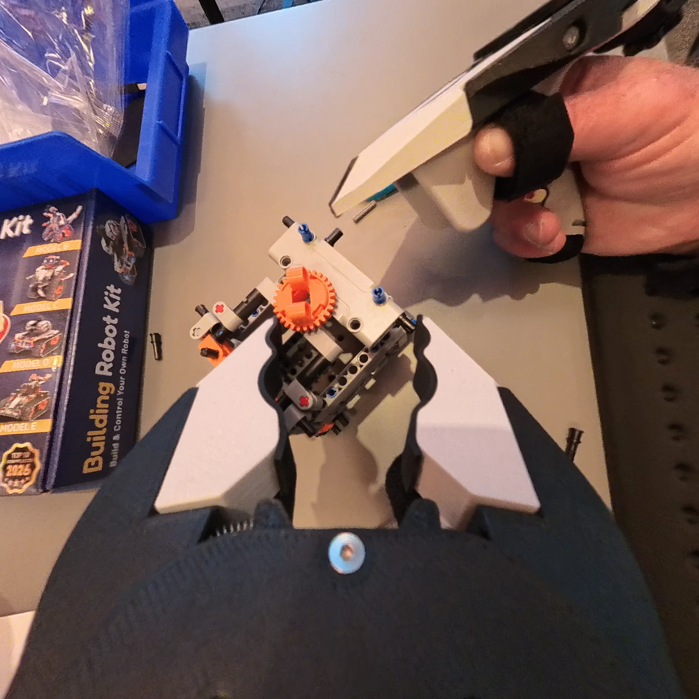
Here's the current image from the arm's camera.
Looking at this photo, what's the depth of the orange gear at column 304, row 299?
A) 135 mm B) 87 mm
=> A) 135 mm
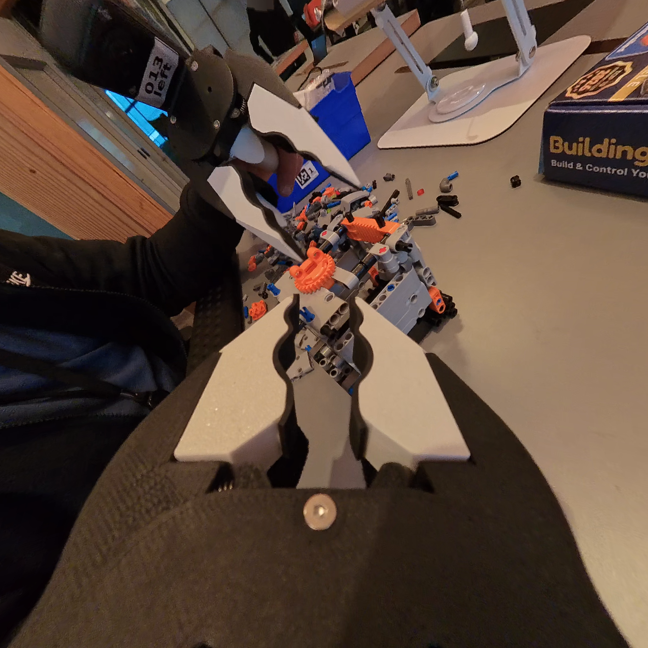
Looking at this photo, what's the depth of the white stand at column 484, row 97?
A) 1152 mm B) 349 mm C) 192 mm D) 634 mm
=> B) 349 mm
